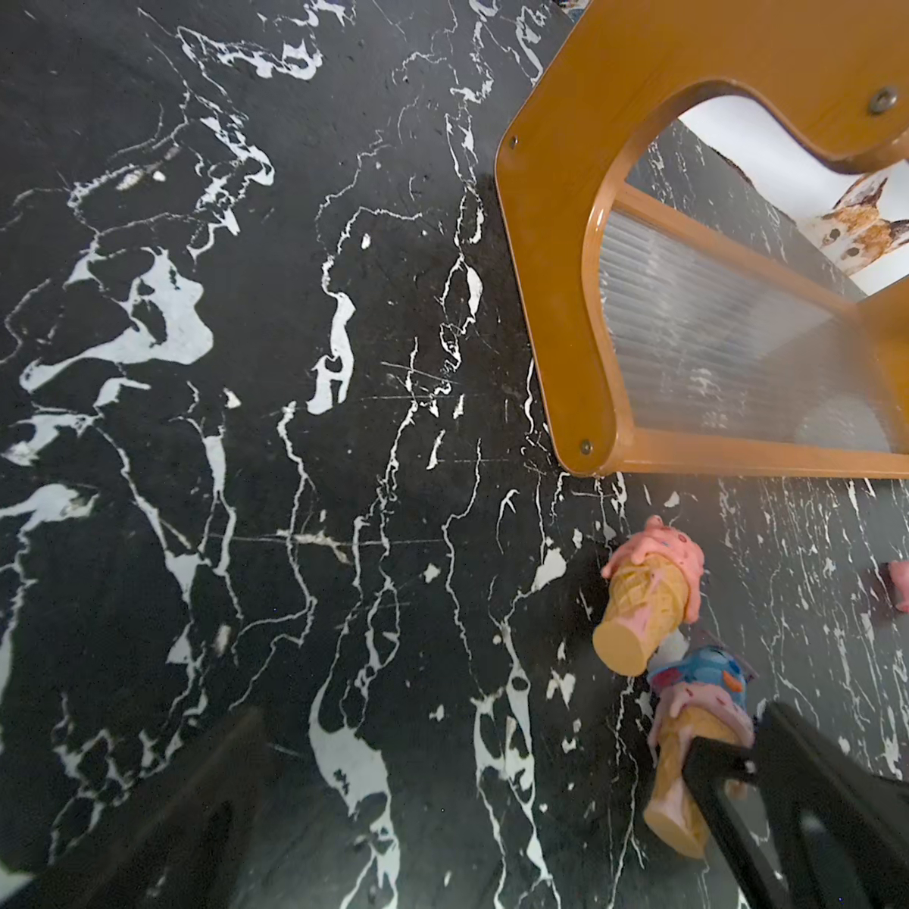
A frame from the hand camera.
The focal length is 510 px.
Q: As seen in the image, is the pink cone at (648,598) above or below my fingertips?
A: In the image, the pink cone at (648,598) is above the fingertips.
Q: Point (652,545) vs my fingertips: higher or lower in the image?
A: Point (652,545) is higher in the image.
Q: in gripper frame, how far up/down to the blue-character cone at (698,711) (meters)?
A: Go 0.086 m down.
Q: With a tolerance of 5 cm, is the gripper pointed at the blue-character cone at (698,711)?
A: nope
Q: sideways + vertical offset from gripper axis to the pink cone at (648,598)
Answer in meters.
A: You'd move 0.052 m to the right and 0.050 m down.
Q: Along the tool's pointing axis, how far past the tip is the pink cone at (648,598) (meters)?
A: Approx. 0.087 m.
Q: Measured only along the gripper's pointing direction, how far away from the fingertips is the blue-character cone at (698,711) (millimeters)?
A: It's 68 mm.
